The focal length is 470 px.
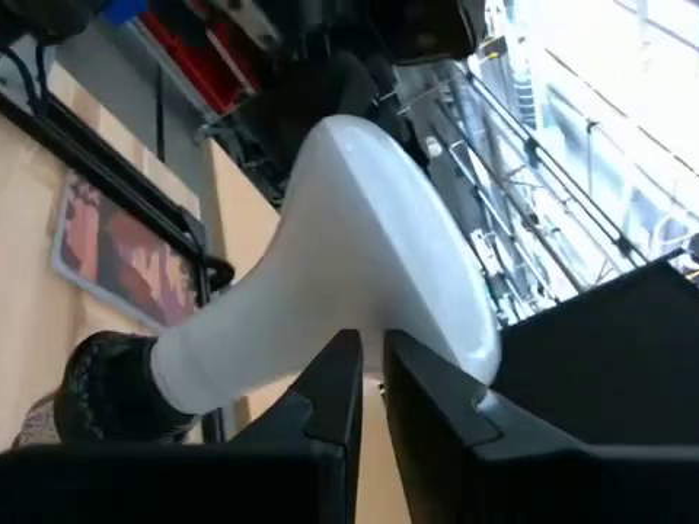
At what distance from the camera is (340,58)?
0.686ft

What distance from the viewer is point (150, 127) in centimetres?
263.5

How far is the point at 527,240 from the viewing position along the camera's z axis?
4.952 meters

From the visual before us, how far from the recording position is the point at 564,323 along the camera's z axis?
1.245 meters

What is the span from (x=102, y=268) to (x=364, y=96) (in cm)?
38.2

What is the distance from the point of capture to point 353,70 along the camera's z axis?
0.210 m

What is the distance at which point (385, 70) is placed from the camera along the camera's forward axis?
0.219 meters

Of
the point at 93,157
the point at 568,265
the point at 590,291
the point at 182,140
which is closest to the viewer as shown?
the point at 93,157

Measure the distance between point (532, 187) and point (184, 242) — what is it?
474.4 cm

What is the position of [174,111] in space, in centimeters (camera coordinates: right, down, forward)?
(-116.2, -99.4, 304.6)

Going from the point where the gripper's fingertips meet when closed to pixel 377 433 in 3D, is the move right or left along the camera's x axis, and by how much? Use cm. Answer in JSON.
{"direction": "right", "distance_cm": 6.0}

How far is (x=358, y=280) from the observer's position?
0.387 feet

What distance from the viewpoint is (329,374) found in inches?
3.10

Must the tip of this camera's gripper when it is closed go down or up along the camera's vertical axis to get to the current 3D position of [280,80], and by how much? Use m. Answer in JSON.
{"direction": "up", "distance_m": 0.101}

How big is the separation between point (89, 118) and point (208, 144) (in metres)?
0.394

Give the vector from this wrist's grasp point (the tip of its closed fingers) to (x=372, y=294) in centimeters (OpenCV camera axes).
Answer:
(0.1, -1.1, 0.7)

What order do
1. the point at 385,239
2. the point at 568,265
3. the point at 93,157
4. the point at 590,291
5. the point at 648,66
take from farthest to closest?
1. the point at 568,265
2. the point at 648,66
3. the point at 590,291
4. the point at 93,157
5. the point at 385,239

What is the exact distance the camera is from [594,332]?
120.4 cm

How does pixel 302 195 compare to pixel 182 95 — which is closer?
pixel 302 195

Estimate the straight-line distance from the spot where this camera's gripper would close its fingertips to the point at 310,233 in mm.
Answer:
34

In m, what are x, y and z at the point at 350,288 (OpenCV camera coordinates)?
(0.000, 0.007, 0.121)

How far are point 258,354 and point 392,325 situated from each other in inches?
2.33

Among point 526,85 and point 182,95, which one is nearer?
point 182,95

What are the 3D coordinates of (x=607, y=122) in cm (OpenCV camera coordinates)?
(215.7, -116.4, 404.4)

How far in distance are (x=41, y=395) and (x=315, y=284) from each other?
1.082 feet

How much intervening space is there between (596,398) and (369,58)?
1.137 metres

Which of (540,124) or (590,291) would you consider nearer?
(590,291)
